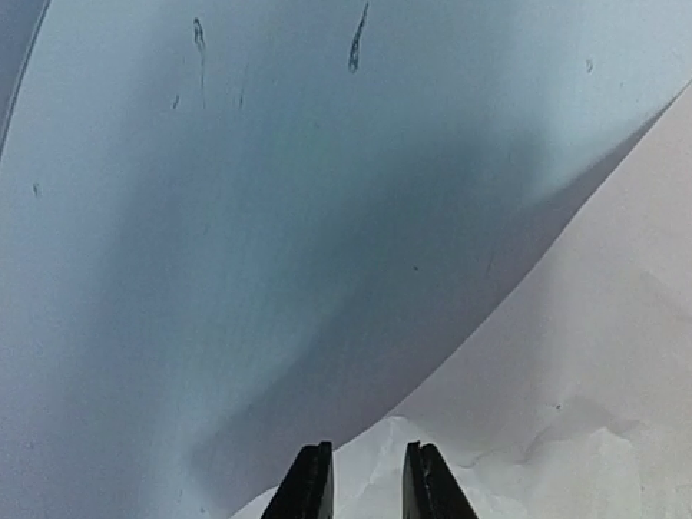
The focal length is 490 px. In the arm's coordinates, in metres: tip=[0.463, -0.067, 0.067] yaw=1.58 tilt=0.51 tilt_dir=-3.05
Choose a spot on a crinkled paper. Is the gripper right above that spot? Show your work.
Crinkled paper: at (674, 353)
Where the gripper would land: (386, 377)
Gap right in the picture ≈ 0.106 m
Gap up in the picture ≈ 0.004 m
Picture right, in the arm's axes = (cos(yaw), sin(yaw)) = (cos(1.58), sin(1.58)) = (-0.009, 1.000)
Picture up, in the arm's axes = (-sin(yaw), cos(yaw)) = (-1.000, -0.009)
Move = gap right · picture right + gap up · picture up = 0.106 · (-0.009, 1.000) + 0.004 · (-1.000, -0.009) = (-0.005, 0.106) m
New position = tip + move = (0.463, -0.067) + (-0.005, 0.106) = (0.458, 0.039) m
Distance to move = √((-0.005)² + 0.106²) = 0.106 m
Lined up (within 0.02 m)? 0.106 ≥ 0.02, so no
